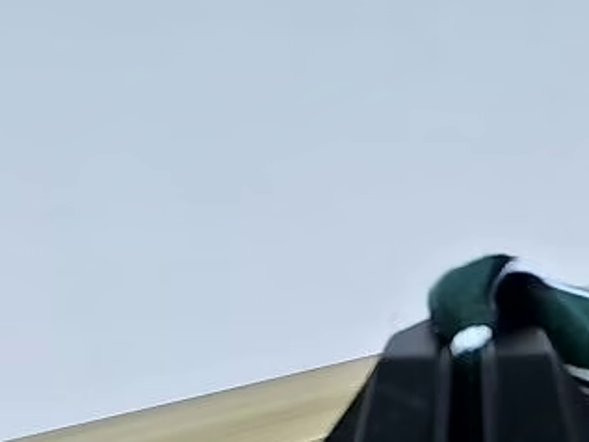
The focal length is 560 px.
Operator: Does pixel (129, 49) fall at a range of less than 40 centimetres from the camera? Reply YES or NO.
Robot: NO
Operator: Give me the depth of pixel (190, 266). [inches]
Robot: 27.4 inches
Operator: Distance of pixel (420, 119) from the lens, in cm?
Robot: 71.9 centimetres
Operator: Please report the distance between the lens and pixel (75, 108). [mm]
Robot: 672 millimetres
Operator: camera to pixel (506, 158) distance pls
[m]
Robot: 0.734 metres
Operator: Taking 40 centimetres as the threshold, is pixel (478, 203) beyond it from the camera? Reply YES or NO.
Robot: YES
